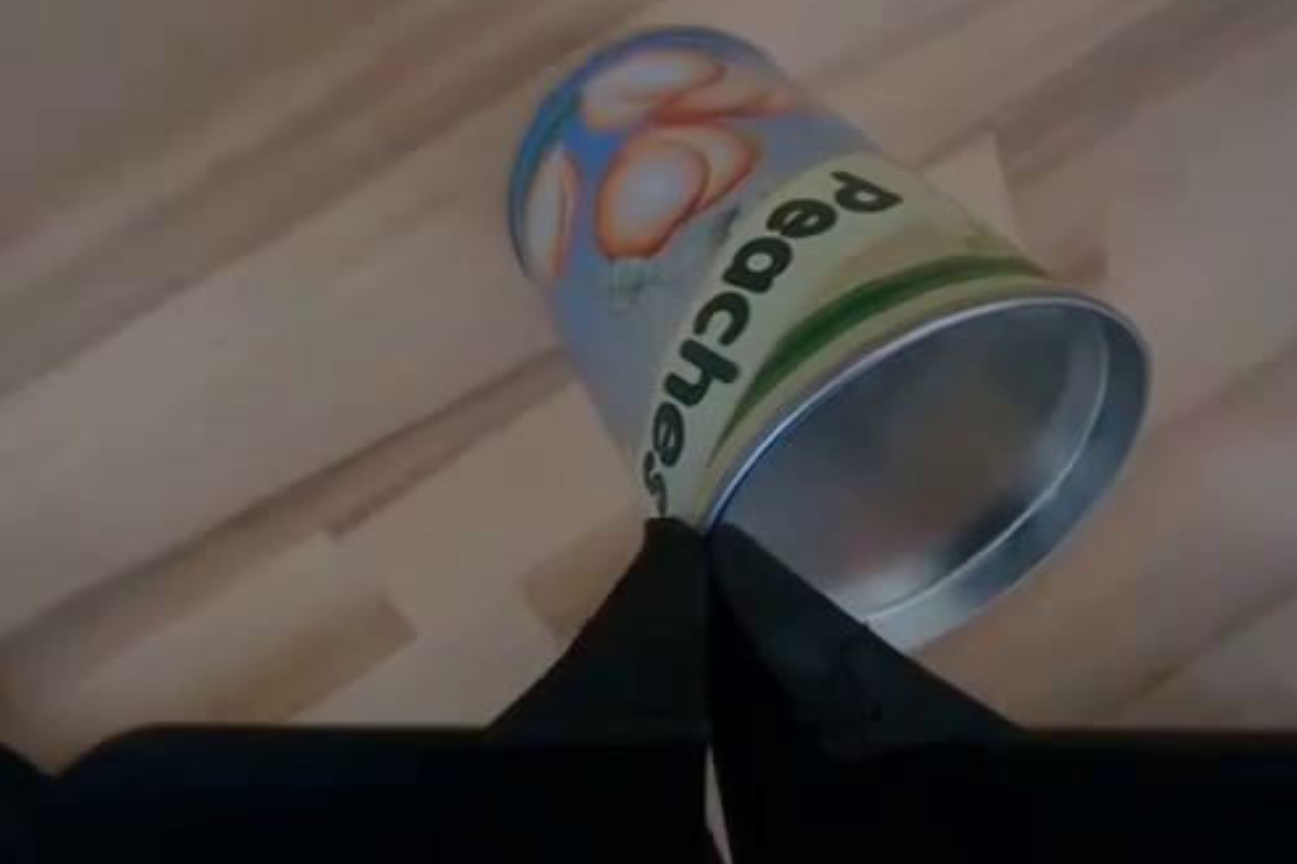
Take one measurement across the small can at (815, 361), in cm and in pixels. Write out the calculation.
True size ≈ 12.2 cm
Endpoints: (521, 145), (1060, 541)
Size in the image = √((1060 - 521)² + (541 - 145)²) = 669 px
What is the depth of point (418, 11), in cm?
17.8
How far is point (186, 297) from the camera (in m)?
0.189
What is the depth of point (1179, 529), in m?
0.331
